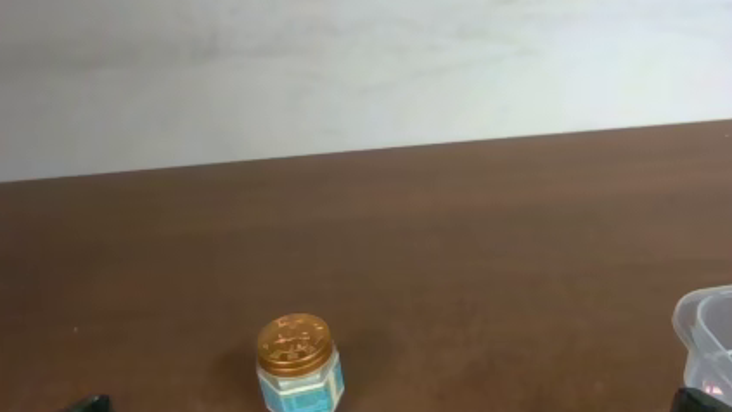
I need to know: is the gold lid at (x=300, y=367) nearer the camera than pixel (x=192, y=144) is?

Yes.

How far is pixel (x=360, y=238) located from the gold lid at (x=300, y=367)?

20.0cm.

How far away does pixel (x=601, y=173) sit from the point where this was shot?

52.6cm.

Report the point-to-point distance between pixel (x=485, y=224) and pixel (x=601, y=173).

14.5cm.

